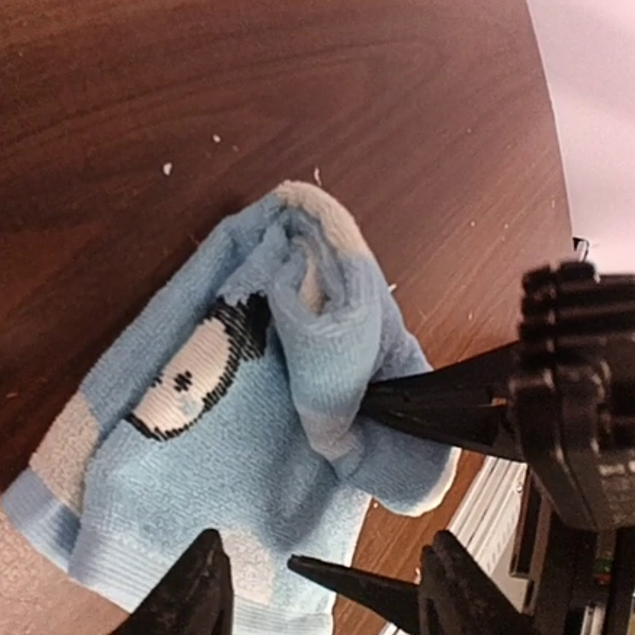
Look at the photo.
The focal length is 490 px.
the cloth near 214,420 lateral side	left
